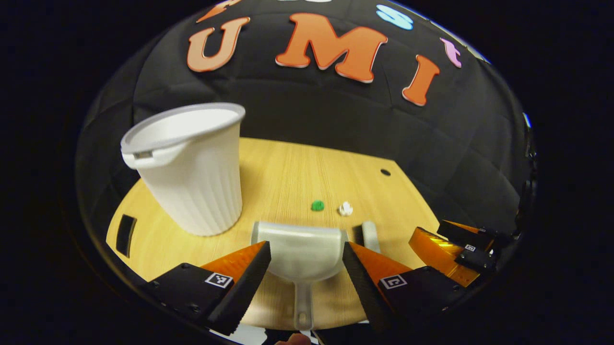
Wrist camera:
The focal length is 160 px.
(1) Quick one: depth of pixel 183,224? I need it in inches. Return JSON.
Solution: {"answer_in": 8.1}
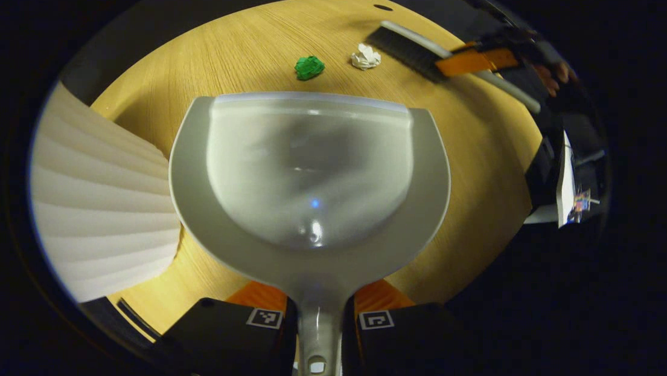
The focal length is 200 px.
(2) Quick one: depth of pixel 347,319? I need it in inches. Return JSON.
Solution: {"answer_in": 2.9}
